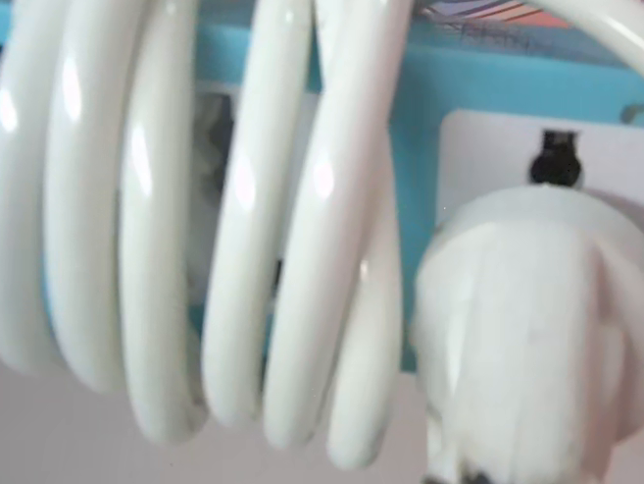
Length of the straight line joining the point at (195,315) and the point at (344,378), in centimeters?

2.3 centimeters

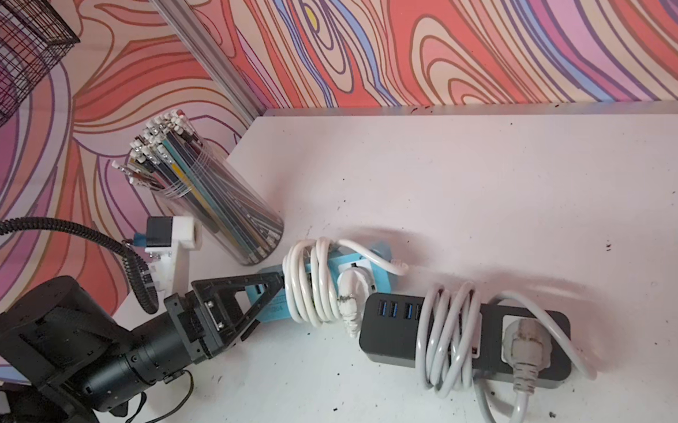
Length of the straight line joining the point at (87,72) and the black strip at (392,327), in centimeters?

62.6 centimeters

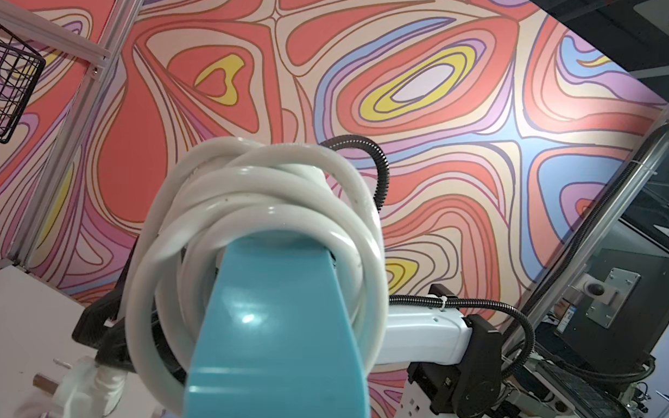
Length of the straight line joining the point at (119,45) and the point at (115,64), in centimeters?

3.9 centimeters

